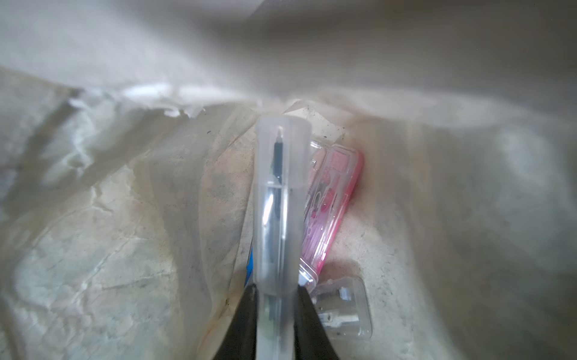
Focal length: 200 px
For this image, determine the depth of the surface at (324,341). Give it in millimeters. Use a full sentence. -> The camera is separated from the surface at (324,341) by 62 mm.
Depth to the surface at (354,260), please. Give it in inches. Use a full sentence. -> The camera sees the surface at (354,260) at a depth of 7.7 in.
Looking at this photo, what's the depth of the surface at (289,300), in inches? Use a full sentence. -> In camera coordinates, the surface at (289,300) has a depth of 3.8 in.
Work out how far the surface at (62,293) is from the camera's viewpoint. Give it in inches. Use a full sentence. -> The surface at (62,293) lies at roughly 3.9 in from the camera.
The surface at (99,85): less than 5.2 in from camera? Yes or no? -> Yes.
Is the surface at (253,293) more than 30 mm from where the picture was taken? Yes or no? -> Yes.
